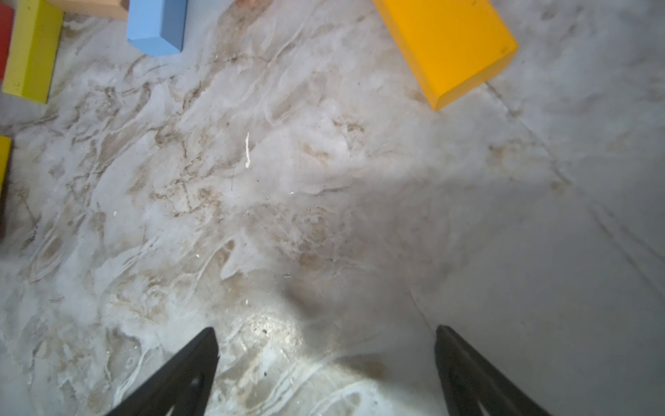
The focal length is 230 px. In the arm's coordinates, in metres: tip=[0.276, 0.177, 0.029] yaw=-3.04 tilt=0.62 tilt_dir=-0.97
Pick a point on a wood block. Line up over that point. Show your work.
Wood block: pixel (156, 22)
Going straight down, the gripper lands at: (340, 324)
Error right in the picture: about -0.104 m
Error up in the picture: about 0.150 m
Picture right, in the arm's axes = (cos(yaw), sin(yaw)) = (cos(-3.04), sin(-3.04)) = (-0.995, -0.101)
Picture up, in the arm's axes = (-sin(yaw), cos(yaw)) = (0.101, -0.995)
Move = error right * picture right + error up * picture up = -0.104 * (-0.995, -0.101) + 0.150 * (0.101, -0.995) = (0.119, -0.139) m
Target = tip + move = (0.276, 0.177) + (0.119, -0.139) = (0.395, 0.038) m
Length of the move = sqrt(0.119^2 + (-0.139)^2) = 0.183 m
Lined up to begin with (within 0.02 m)? 0.183 >= 0.02, so no
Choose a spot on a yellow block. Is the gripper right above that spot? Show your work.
Yellow block: pixel (455, 42)
Going straight down, the gripper lands at: (340, 324)
Error right in the picture: about 0.049 m
Error up in the picture: about 0.107 m
Picture right, in the arm's axes = (cos(yaw), sin(yaw)) = (cos(-3.04), sin(-3.04)) = (-0.995, -0.101)
Picture up, in the arm's axes = (-sin(yaw), cos(yaw)) = (0.101, -0.995)
Move = error right * picture right + error up * picture up = 0.049 * (-0.995, -0.101) + 0.107 * (0.101, -0.995) = (-0.038, -0.111) m
Target = tip + move = (0.276, 0.177) + (-0.038, -0.111) = (0.238, 0.066) m
Length of the move = sqrt((-0.038)^2 + (-0.111)^2) = 0.117 m
Lined up (within 0.02 m)? 0.117 >= 0.02, so no
